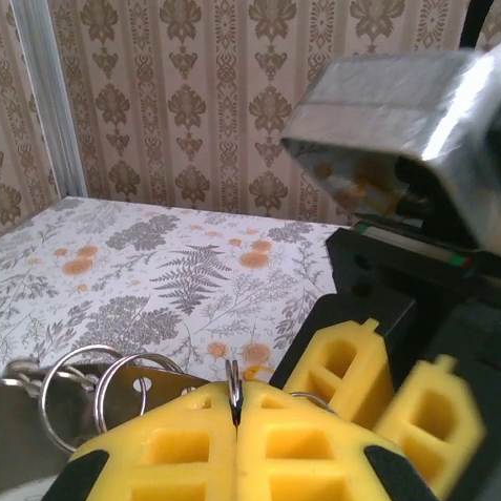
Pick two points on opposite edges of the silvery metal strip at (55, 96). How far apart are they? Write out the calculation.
Actual size ≈ 5.2 cm
Edge pixels: (36, 100), (66, 94)
Size in the image = √((66 − 36)² + (100 − 94)²) = 31 px
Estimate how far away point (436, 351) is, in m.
0.105
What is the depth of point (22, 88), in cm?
68.9
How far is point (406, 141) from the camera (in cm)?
7.4
